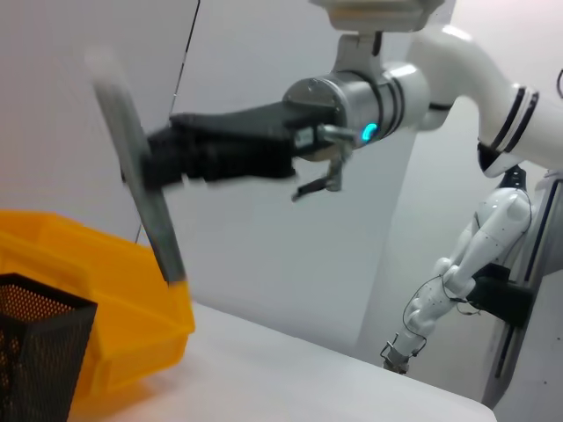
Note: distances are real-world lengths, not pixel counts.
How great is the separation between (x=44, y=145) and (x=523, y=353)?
1709 mm

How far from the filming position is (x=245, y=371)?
633mm

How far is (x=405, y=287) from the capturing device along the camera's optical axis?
98.95 inches

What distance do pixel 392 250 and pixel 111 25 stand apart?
1.963 metres

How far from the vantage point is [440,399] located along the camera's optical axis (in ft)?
2.364

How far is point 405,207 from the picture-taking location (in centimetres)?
250.5

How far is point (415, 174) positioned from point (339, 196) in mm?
1733

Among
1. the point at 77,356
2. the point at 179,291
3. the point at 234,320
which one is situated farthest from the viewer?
the point at 234,320

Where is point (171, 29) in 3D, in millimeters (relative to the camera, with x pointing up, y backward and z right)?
(295, -865, -167)

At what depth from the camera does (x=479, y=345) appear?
7.961 feet

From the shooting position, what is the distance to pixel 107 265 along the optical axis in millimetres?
564

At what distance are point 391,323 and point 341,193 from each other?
5.946 ft

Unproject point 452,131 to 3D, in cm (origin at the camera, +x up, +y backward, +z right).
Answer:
(37.4, -246.0, 80.7)

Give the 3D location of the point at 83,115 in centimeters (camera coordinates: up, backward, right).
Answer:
(13.6, -75.1, -26.7)

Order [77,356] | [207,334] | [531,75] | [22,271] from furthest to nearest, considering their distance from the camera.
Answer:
[531,75]
[207,334]
[22,271]
[77,356]

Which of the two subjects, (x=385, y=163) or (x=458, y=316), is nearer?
(x=385, y=163)

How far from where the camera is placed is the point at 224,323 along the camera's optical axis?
80.0 cm

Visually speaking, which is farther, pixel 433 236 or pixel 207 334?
pixel 433 236

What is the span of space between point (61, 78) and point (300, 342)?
51.3cm

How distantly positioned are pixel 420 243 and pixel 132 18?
1959mm

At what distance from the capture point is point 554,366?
6.022ft

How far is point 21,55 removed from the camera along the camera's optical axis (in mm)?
744

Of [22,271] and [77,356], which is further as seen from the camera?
[22,271]
